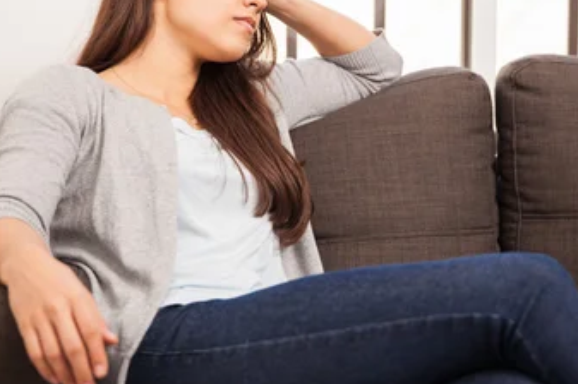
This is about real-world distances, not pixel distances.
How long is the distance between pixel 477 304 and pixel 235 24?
2.15 ft

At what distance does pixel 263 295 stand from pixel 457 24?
107 inches

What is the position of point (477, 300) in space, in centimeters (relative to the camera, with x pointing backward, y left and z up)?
(-118, -22, -13)

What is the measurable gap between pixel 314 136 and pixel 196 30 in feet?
0.96

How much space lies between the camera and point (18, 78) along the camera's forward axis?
208 centimetres

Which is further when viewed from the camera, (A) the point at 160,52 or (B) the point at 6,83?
(B) the point at 6,83

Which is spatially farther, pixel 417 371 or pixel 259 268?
pixel 259 268

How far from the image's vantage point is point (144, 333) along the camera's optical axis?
1280 millimetres

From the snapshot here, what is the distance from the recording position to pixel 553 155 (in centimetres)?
178

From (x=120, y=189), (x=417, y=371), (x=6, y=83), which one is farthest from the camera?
(x=6, y=83)

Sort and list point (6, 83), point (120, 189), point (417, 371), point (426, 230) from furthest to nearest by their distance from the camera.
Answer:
point (6, 83) → point (426, 230) → point (120, 189) → point (417, 371)

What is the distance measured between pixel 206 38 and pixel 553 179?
25.5 inches

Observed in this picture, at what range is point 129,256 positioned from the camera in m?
1.36

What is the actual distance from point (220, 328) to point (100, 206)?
11.2 inches

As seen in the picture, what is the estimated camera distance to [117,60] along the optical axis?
5.44ft

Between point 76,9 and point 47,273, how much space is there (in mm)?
1114

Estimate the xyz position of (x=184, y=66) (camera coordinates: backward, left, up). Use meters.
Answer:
(-1.66, 0.17, 0.20)

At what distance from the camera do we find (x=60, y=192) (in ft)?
4.30

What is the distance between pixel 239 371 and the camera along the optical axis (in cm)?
121

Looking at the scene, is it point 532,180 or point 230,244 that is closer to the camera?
point 230,244

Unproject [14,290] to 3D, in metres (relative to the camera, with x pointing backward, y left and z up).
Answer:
(-1.11, 0.29, -0.10)

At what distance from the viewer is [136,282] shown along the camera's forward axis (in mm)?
1357

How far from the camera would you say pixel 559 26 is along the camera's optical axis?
426 cm
